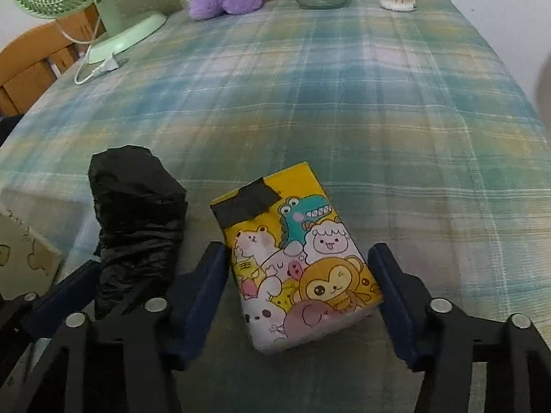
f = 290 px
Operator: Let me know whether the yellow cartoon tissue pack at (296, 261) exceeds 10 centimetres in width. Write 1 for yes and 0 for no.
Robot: 0
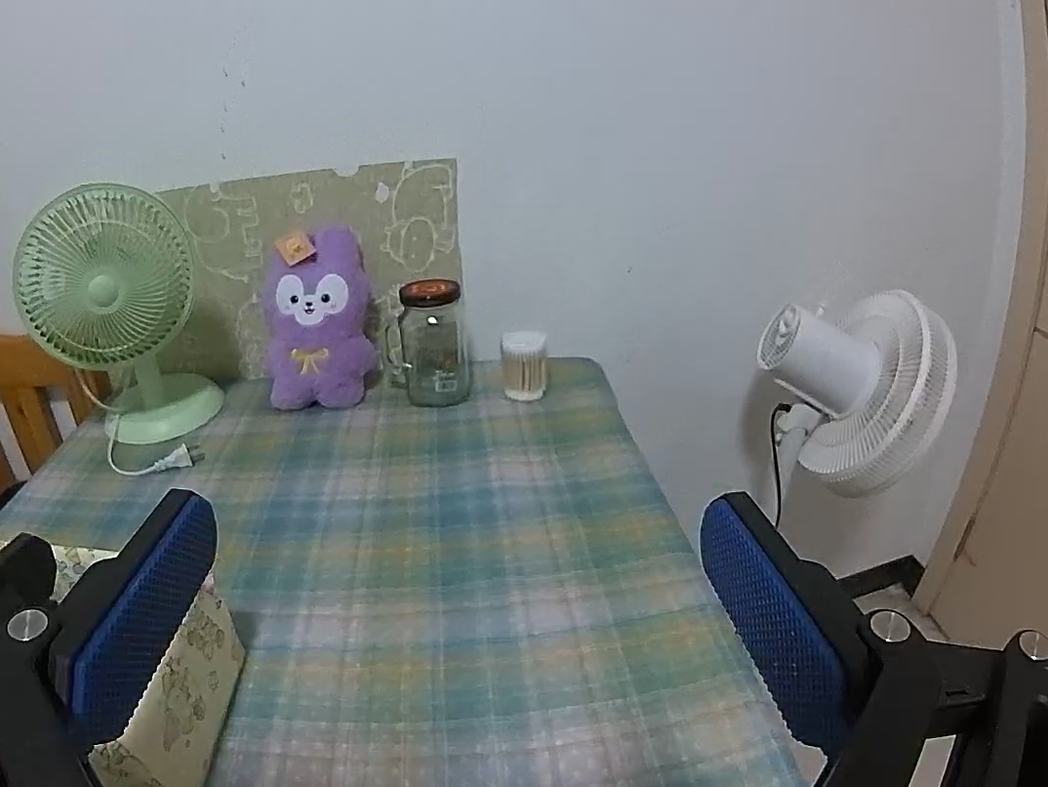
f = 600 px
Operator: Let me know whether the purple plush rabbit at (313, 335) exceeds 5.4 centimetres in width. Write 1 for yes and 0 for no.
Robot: 1
